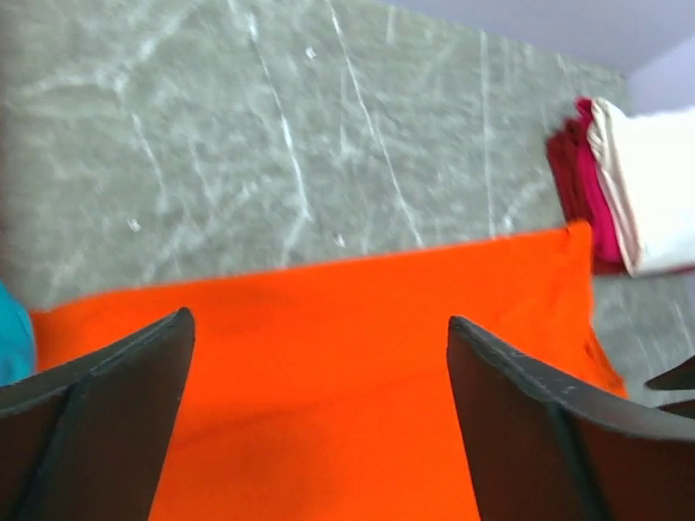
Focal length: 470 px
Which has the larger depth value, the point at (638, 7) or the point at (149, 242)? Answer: I'd go with the point at (638, 7).
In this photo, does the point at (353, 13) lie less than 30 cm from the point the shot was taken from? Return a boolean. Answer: false
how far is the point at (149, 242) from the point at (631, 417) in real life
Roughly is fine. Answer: Around 34 cm, point to point.
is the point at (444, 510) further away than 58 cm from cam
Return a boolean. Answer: false
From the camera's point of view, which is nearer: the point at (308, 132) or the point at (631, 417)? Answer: The closer one is the point at (631, 417).
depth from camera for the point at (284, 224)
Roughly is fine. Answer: Somewhere near 41 cm.
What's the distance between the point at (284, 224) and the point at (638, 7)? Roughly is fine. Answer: Close to 60 cm.
